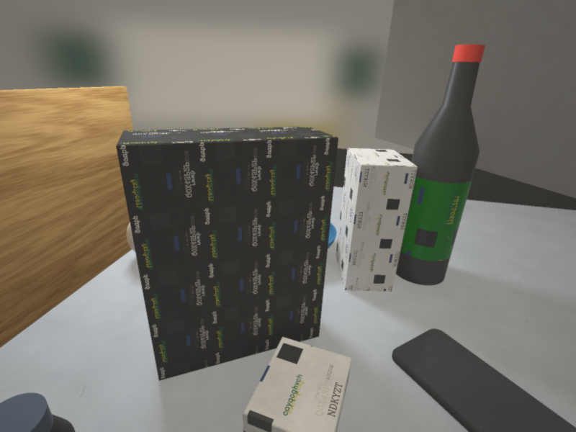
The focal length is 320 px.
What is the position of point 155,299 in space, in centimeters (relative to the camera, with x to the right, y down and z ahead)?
(-10.9, 6.9, 26.0)

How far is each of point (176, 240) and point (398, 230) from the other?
0.267 metres

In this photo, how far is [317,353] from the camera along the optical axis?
0.297 m

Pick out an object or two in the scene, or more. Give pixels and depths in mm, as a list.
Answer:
- box (228, 237): 262 mm
- bottle (442, 176): 385 mm

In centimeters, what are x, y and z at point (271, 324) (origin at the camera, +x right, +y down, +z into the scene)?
(-1.7, 10.8, 31.7)

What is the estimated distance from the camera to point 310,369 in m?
0.282

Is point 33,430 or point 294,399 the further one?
point 294,399

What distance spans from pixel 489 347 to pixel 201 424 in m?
0.304

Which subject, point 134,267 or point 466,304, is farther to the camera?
point 134,267

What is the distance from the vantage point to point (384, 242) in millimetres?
400

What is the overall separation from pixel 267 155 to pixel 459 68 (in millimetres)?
268

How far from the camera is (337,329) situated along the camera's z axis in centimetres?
36.3

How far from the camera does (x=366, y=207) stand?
38.1 cm

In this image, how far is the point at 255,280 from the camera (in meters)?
0.289

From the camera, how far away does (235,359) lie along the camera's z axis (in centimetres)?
31.8

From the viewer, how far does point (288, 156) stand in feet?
0.831

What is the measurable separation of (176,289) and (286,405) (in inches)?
5.03

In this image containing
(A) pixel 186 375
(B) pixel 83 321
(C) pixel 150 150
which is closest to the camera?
(C) pixel 150 150
